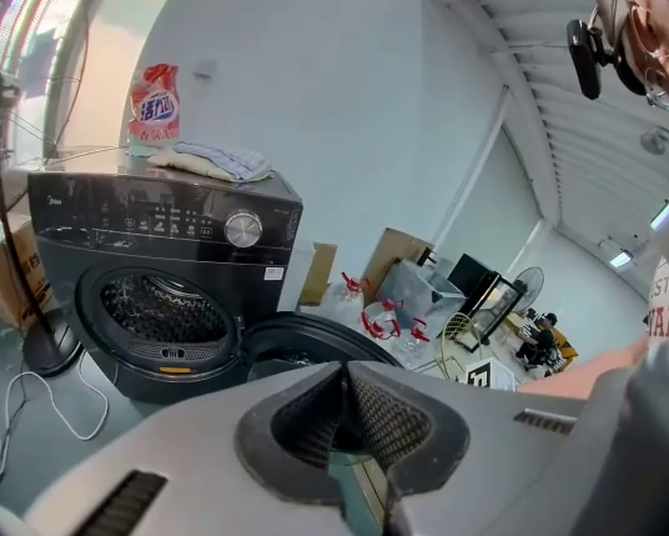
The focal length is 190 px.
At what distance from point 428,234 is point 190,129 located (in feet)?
5.86

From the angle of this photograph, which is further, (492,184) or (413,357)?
(492,184)

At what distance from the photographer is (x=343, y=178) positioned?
1043mm

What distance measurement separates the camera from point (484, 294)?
1.82m

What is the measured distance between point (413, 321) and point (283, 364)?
1.02 meters

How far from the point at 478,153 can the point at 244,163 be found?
187.2 cm

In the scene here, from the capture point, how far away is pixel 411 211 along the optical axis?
1.34 meters

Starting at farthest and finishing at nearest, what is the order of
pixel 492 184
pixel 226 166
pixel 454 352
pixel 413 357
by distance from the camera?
pixel 454 352 → pixel 492 184 → pixel 413 357 → pixel 226 166

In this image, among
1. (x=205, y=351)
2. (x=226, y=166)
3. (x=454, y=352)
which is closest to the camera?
(x=226, y=166)

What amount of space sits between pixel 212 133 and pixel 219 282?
0.82 metres

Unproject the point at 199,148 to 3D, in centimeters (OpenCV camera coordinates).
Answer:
(-26.7, -23.5, 28.9)

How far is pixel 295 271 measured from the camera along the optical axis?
1.04m

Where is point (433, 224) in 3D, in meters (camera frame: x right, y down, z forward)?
(0.862, -0.384, 1.502)

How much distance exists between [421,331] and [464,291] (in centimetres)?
121.2

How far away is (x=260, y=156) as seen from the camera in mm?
448

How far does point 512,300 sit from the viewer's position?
66.70 inches

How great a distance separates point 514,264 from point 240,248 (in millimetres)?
4720

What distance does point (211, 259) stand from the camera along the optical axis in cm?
30.8

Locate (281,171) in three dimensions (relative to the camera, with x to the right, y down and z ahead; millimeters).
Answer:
(-279, -504, 910)

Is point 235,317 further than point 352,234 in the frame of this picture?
No

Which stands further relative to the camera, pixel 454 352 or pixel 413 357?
pixel 454 352

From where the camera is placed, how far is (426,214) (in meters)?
1.41

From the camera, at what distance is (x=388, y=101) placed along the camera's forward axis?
0.85 meters
